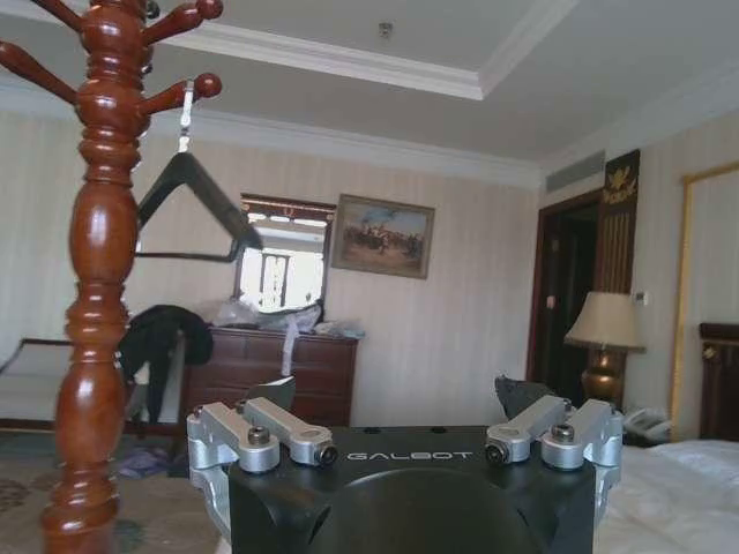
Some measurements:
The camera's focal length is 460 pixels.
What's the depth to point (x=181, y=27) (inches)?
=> Relative to the camera, point (x=181, y=27) sits at a depth of 22.3 inches.
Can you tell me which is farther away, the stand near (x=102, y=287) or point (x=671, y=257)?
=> Comparing how far the stand near (x=102, y=287) and point (x=671, y=257) are from the camera, the farther is point (x=671, y=257).
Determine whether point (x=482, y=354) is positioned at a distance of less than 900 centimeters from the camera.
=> Yep.
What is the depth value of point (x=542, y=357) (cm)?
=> Point (x=542, y=357) lies at roughly 387.6 centimeters from the camera.
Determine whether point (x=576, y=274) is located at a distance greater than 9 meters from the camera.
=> Nope.
